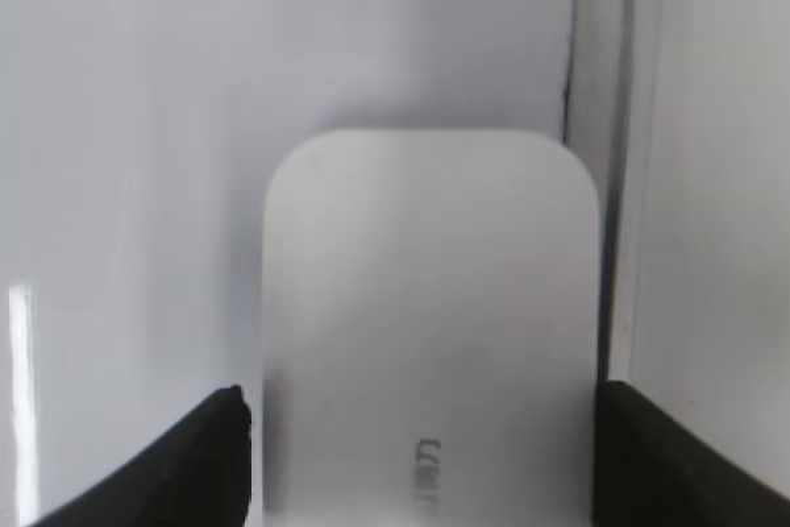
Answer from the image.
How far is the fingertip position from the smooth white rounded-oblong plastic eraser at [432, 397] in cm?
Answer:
Roughly 1.0cm.
